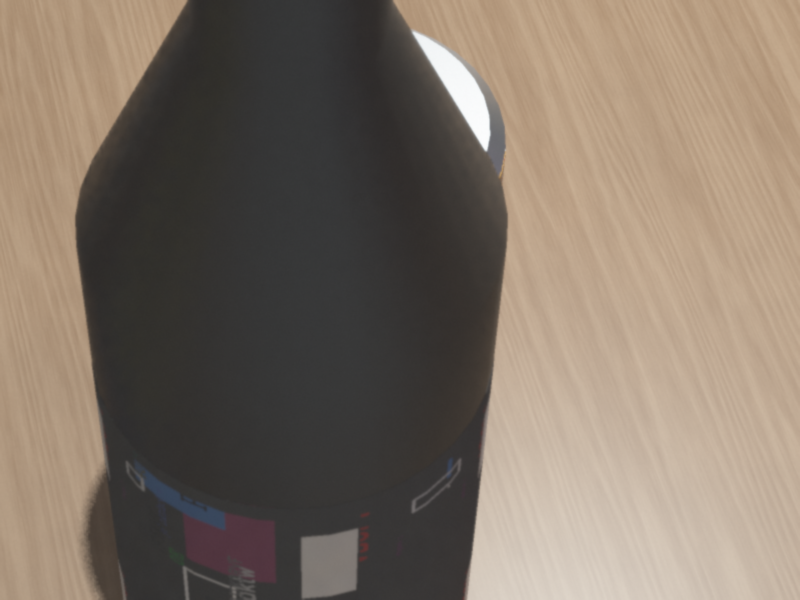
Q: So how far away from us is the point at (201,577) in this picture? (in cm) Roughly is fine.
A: 43
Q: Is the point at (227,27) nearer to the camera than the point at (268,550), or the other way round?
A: point at (227,27)
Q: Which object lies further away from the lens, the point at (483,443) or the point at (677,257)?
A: point at (677,257)
